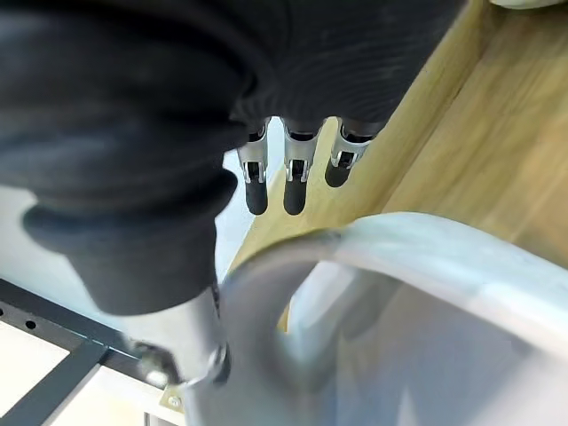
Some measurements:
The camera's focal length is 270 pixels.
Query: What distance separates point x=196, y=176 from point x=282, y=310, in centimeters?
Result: 11.2 cm
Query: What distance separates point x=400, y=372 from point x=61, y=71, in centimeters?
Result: 15.3 cm
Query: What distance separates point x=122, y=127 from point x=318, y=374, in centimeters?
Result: 17.0 cm
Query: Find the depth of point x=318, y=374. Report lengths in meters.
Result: 0.164 m
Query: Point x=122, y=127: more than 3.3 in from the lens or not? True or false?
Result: false
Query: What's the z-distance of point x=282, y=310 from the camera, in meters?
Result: 0.149 m
